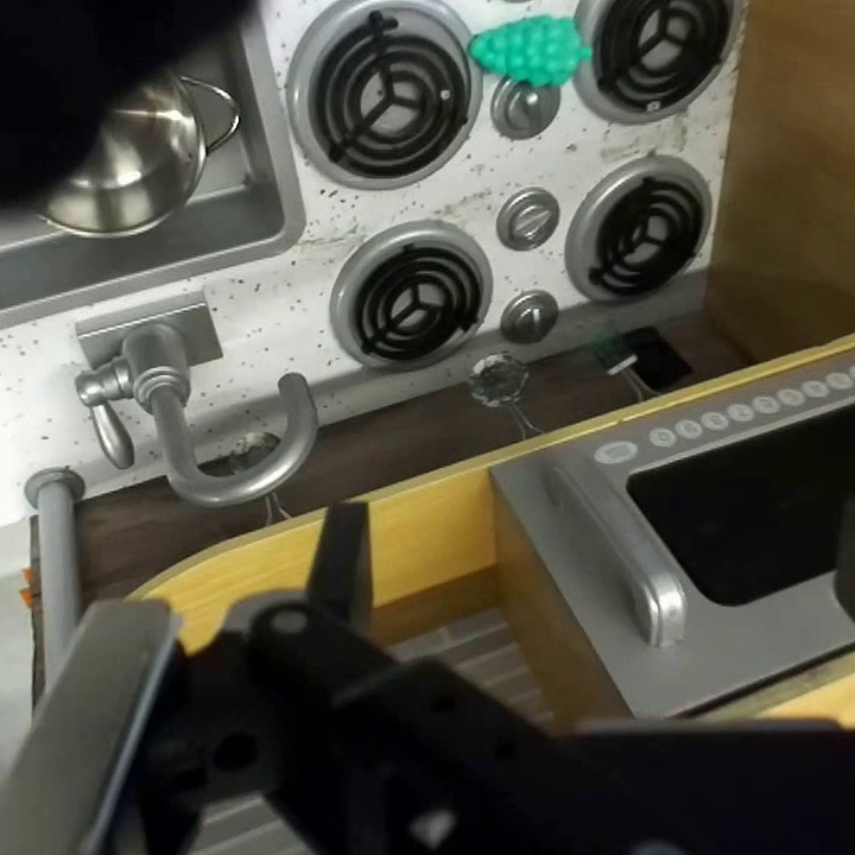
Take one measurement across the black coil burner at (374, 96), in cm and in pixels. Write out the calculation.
Physical span ≈ 10.1 cm
Edges: (322, 65), (450, 142)
Apparent span = √((450 - 322)² + (142 - 65)²) = 149 px
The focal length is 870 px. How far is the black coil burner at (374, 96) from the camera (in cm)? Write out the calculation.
Distance from the camera = focal length × physical span / apparent span = 870 × 10.1 / 149 = 59.0 cm
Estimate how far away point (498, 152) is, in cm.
63.5
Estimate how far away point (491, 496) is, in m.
0.51
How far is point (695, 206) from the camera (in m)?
0.72
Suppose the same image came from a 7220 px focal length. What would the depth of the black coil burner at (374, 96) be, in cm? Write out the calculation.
Distance from the camera = focal length × physical span / apparent span = 7220 × 10.1 / 149 = 489.4 cm
